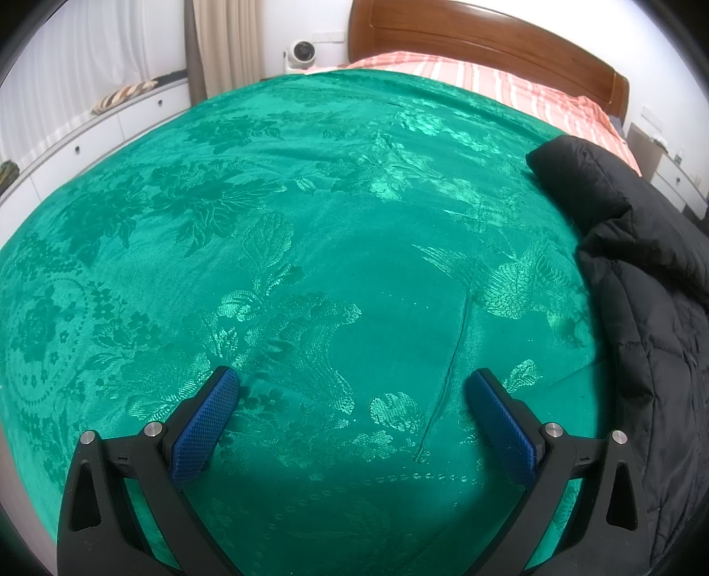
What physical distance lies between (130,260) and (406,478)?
0.182 meters

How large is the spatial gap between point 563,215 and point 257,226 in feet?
0.831

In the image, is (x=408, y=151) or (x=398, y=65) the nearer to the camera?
(x=408, y=151)

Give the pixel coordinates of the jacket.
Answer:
[642,288]

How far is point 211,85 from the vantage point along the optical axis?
1197mm

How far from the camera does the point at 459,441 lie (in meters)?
0.081

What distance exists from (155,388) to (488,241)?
18.7 cm

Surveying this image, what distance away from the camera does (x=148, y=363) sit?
0.090 metres

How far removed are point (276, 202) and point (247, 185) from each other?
0.036 meters

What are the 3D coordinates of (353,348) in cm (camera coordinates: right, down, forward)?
(0.0, 2.1, 10.4)

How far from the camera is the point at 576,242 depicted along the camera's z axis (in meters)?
0.164

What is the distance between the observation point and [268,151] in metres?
0.214

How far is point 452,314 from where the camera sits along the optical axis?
0.114 m

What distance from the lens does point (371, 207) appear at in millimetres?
163

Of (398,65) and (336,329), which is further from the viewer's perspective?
(398,65)

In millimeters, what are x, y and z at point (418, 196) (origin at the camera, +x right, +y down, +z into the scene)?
(44, -67, 176)

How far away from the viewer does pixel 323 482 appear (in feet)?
0.237

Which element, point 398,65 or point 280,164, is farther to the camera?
point 398,65
